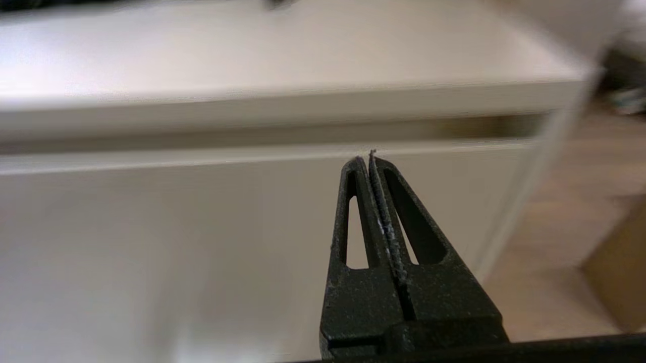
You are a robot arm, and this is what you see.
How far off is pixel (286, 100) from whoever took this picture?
23.2 centimeters

